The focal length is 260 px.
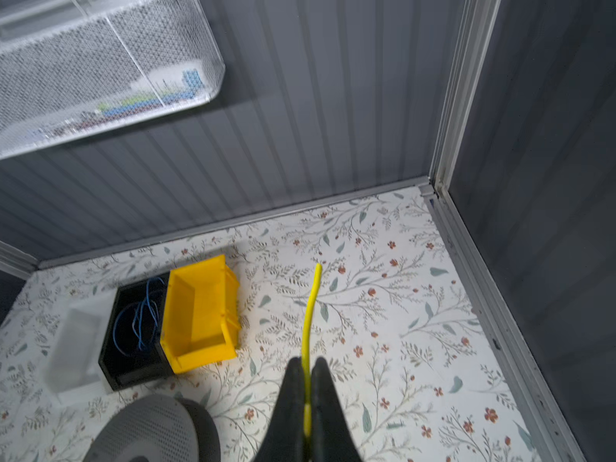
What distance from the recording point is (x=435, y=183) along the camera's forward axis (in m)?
0.632

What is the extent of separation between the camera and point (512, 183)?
15.59 inches

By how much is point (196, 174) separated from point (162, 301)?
0.266m

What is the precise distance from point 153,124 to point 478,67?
0.583 meters

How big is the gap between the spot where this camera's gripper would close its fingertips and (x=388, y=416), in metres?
0.393

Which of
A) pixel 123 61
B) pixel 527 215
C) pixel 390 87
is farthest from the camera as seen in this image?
pixel 390 87

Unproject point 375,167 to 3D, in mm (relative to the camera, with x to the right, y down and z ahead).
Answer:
(164, -144, 623)

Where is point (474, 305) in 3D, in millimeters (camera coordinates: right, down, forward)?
(296, 123, 462)

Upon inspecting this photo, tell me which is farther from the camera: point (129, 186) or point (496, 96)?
point (129, 186)

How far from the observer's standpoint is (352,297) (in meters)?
0.510

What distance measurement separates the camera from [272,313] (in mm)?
531

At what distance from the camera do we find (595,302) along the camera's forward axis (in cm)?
29.6

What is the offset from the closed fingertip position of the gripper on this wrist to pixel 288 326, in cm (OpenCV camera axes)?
(-3.8, 12.5, 41.3)

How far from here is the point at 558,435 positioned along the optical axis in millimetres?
370

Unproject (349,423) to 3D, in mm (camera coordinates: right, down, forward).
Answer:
(65, 279, 407)

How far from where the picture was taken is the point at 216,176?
605 millimetres

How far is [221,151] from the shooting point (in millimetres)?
553

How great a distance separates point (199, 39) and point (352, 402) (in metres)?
0.544

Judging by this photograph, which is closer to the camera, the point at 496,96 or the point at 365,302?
the point at 496,96

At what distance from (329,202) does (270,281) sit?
23.3cm

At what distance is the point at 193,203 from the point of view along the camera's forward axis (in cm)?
66.9

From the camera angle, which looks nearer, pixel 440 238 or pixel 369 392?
pixel 369 392

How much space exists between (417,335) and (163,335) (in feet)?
1.467

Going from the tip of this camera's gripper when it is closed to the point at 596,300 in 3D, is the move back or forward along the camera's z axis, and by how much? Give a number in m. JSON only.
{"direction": "forward", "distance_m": 0.199}

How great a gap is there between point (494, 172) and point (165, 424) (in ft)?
2.137

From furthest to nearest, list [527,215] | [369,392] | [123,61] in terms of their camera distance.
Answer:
[369,392] → [527,215] → [123,61]

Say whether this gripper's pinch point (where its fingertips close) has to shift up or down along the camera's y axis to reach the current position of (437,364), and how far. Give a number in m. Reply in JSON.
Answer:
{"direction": "down", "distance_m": 0.152}
